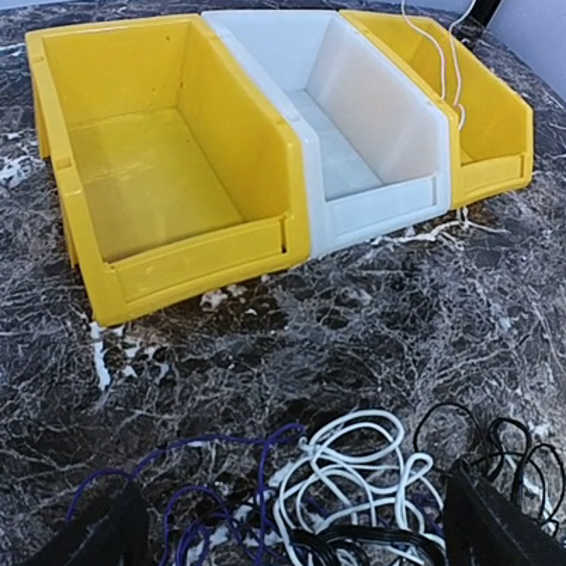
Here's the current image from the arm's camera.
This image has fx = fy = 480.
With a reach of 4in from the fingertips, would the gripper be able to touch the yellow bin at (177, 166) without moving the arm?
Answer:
No.
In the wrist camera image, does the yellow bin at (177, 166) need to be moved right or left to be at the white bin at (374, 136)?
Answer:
Right.
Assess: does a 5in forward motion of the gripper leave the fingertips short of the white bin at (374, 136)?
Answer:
Yes.
